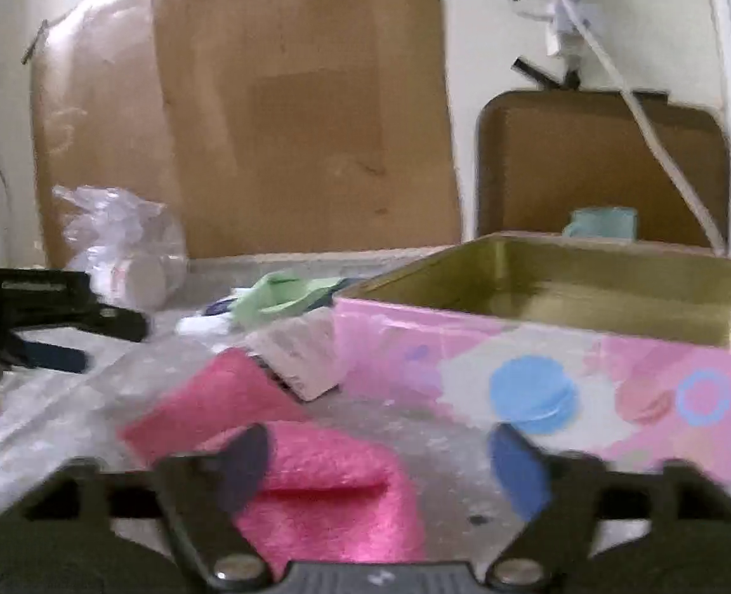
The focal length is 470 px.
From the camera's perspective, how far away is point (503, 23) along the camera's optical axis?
1.704 ft

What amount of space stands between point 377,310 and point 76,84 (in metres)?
0.727

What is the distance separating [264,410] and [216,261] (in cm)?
45.4

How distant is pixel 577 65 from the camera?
51.0cm

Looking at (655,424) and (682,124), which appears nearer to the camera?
(655,424)

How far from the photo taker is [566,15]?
44.2 centimetres

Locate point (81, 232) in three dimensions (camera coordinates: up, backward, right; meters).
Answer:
(0.103, -0.624, -0.438)

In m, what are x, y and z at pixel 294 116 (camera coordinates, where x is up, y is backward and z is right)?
(0.244, -0.597, -0.096)

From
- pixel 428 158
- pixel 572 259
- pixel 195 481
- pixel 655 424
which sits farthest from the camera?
pixel 428 158

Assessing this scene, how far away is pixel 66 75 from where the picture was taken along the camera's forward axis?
637mm

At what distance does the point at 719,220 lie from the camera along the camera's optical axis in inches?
19.89

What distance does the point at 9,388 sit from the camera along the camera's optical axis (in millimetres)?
347

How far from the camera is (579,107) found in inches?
19.98

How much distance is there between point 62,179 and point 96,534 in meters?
0.850

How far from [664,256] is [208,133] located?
606mm

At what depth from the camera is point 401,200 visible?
0.611 meters

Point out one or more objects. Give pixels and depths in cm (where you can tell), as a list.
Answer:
- crumpled clear plastic bag (123, 242)
- open tin box (579, 395): 20.8 cm
- worktop (452, 452): 23.9 cm
- folded pink cloth (325, 497)

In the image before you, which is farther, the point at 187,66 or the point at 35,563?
the point at 187,66
